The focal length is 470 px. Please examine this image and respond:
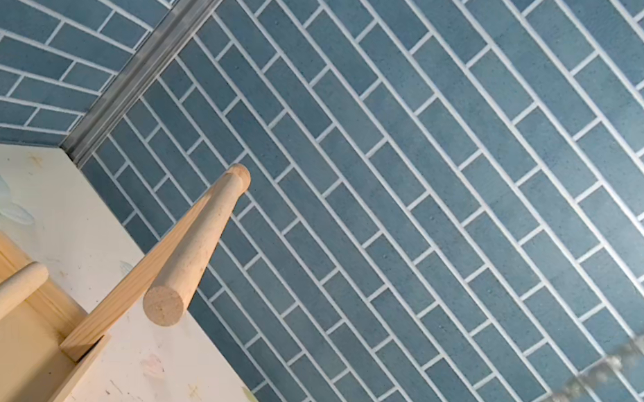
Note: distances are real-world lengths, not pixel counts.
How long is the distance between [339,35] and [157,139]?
1.043 feet

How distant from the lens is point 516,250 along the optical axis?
0.678 m

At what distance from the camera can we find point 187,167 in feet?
2.417

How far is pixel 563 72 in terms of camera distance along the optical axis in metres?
0.655

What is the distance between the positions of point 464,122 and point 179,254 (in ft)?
1.783

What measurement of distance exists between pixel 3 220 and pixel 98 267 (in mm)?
125

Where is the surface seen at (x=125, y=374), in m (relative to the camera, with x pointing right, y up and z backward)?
(-0.220, -0.181, -0.482)

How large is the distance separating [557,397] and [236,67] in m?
0.651

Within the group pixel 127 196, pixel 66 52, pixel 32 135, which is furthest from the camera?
pixel 127 196

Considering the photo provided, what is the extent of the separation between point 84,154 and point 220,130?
22.9 centimetres

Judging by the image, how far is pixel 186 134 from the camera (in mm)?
733

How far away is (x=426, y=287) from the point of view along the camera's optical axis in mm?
699

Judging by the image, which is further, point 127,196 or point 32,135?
point 127,196

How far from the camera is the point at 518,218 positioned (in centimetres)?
67.5

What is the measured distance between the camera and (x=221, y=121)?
72.5 centimetres

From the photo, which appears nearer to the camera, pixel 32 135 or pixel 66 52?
pixel 66 52

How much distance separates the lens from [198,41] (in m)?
0.721

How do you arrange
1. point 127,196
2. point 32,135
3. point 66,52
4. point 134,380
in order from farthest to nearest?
point 127,196 → point 32,135 → point 66,52 → point 134,380

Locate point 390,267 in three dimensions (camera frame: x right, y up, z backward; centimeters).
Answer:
(9.8, -9.7, -70.4)

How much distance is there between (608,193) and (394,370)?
1.197 feet

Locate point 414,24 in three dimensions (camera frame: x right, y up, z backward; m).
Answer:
(0.120, 0.218, -0.677)

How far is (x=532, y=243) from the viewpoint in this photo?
674 mm
